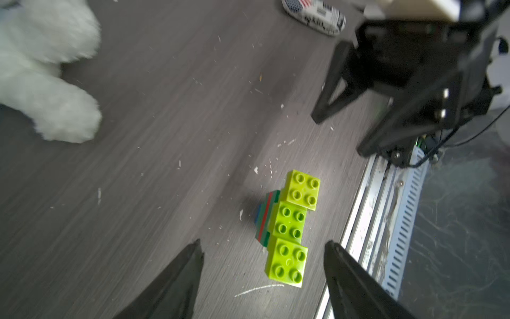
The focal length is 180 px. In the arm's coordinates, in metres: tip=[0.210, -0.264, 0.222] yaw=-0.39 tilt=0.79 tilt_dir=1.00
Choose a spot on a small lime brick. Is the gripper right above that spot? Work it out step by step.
Small lime brick: pixel (300, 192)
Spot straight below the gripper: (237, 227)
Offset right in the picture ≈ 0.050 m
Offset up in the picture ≈ 0.039 m
Picture right, in the arm's axes = (cos(yaw), sin(yaw)) = (cos(-0.39), sin(-0.39)) = (0.925, -0.380)
Picture up, in the arm's axes = (-sin(yaw), cos(yaw)) = (0.380, 0.925)
Move = offset right × picture right + offset up × picture up = 0.050 × (0.925, -0.380) + 0.039 × (0.380, 0.925) = (0.061, 0.017) m
Target = tip + move = (0.210, -0.264) + (0.061, 0.017) = (0.271, -0.247) m
Distance to move = √(0.061² + 0.017²) = 0.063 m
Lined up (within 0.02 m)? 0.063 ≥ 0.02, so no
